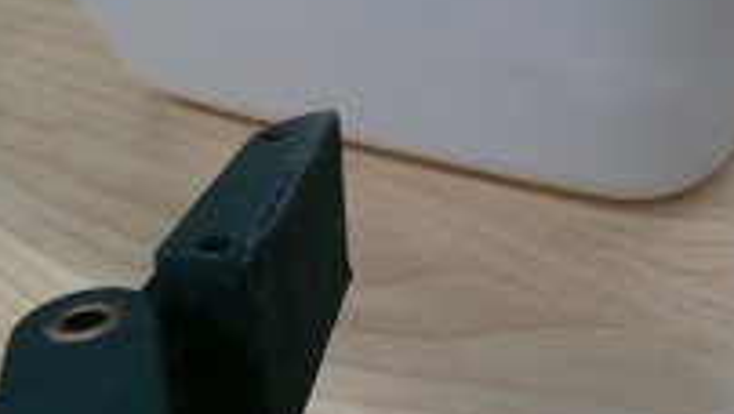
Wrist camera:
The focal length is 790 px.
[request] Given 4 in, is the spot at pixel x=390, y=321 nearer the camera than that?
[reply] no
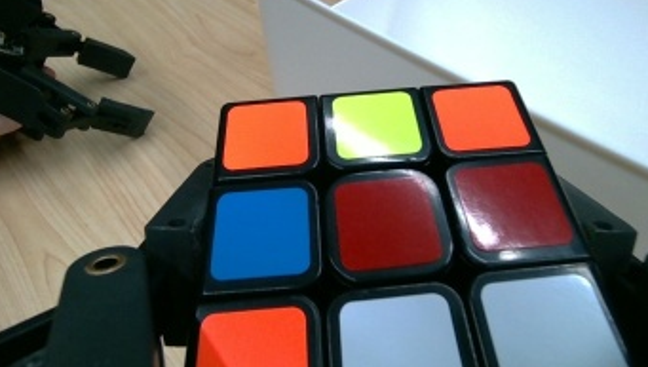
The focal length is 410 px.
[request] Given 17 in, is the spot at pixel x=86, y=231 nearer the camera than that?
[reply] yes
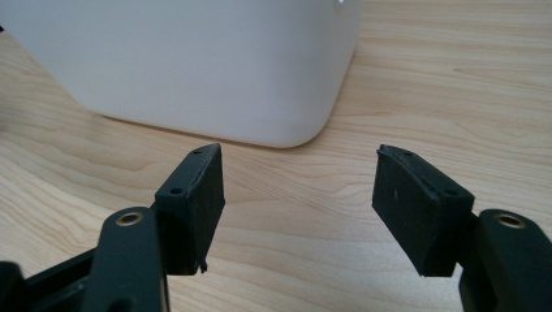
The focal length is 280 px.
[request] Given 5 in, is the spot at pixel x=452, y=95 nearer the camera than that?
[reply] no
